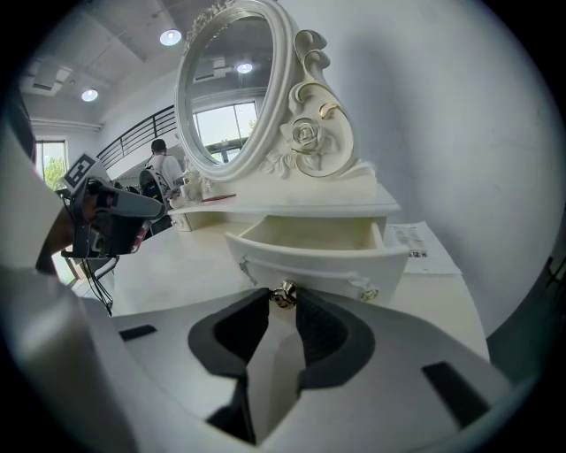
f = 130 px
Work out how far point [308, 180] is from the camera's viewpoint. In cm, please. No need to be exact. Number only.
26
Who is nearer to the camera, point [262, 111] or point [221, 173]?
point [262, 111]
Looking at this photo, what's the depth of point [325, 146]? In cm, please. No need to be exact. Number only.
21
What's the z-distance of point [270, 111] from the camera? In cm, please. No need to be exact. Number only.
22
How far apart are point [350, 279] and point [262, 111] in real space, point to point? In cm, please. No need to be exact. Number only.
32
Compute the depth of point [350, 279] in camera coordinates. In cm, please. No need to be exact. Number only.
9
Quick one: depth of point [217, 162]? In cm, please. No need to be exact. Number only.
41
